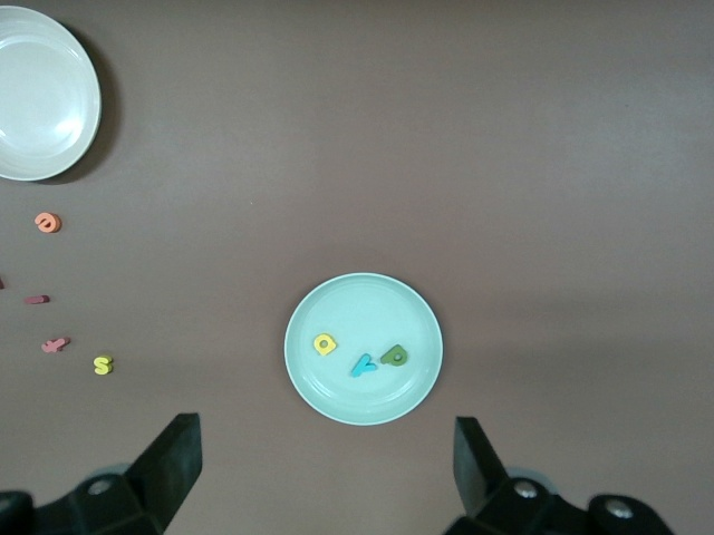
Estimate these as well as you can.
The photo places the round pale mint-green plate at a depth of 22.2 inches.
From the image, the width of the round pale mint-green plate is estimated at 7.7 inches.
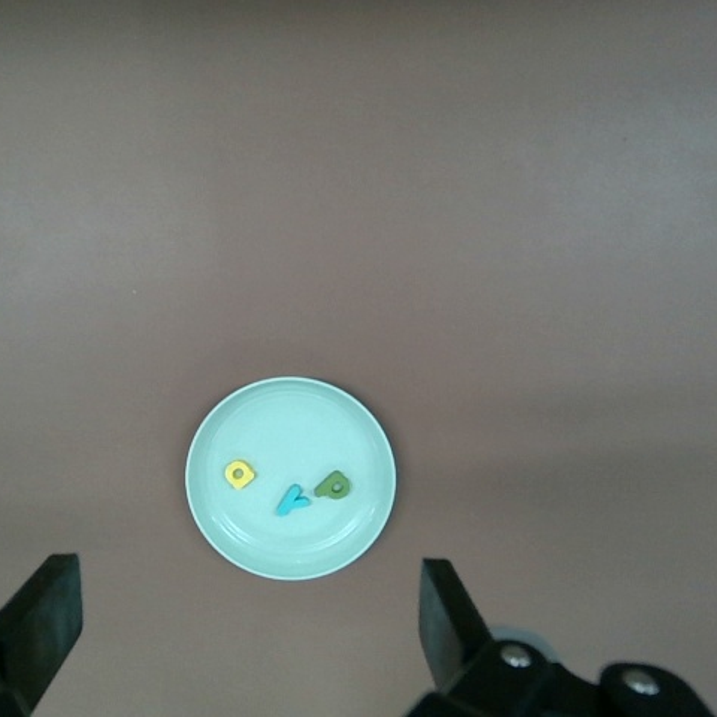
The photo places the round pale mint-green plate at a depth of 21.9 inches.
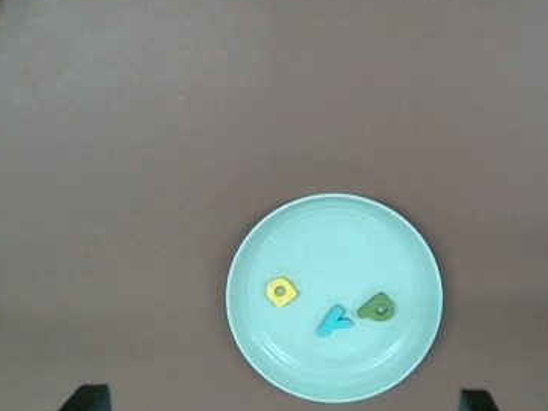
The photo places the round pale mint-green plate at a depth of 21.7 inches.
